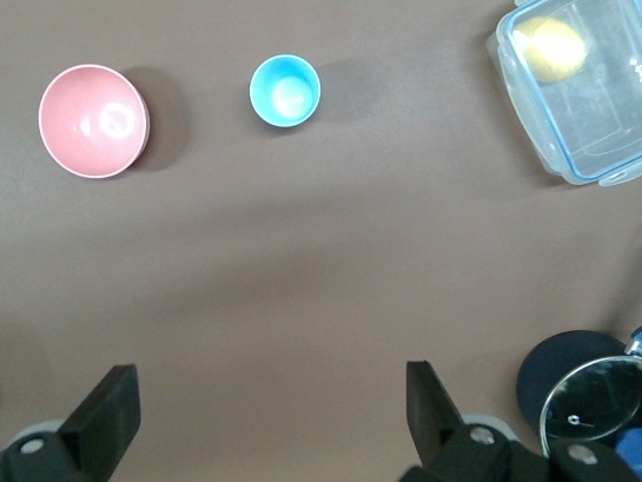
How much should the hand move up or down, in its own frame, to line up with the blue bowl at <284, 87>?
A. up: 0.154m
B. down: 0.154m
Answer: A
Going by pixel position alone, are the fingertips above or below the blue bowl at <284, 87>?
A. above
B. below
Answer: B
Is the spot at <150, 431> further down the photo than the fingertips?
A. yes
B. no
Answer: A
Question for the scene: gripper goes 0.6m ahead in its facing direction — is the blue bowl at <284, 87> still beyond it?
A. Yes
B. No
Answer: B
